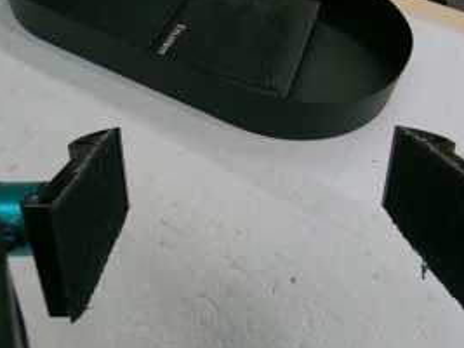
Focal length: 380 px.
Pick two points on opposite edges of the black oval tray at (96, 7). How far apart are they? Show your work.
Real size ≈ 21.5 cm
Edges: (70, 51), (410, 51)
Size in the image = 410 - 70 = 340 px
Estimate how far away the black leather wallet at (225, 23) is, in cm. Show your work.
Real size ≈ 9.4 cm
Edges: (177, 6), (303, 51)
Size in the image = √((303 - 177)² + (51 - 6)²) = 134 px
Depth = focal length × real size / size in the image = 380 × 9.4 / 134 = 26.7 cm
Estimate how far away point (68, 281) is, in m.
0.08
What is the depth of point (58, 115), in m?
0.21
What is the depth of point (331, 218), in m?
0.19
